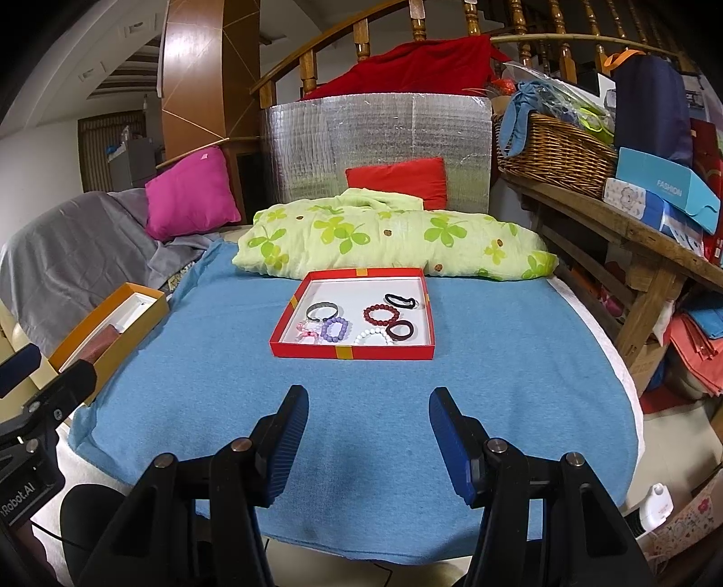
Q1. depth from camera for pixel (443, 380)
A1. Roughly 39.0cm.

Q2. What depth does the camera see pixel (368, 199) at?
A2. Roughly 93.1cm.

Q3. I want to know how far pixel (306, 189) is from the camera.
A3. Roughly 118.9cm.

Q4. Say the depth of pixel (333, 502).
A4. Roughly 26.8cm.

Q5. Which of these is closer to the viewer: pixel (307, 524) or pixel (406, 259)?
A5. Pixel (307, 524).

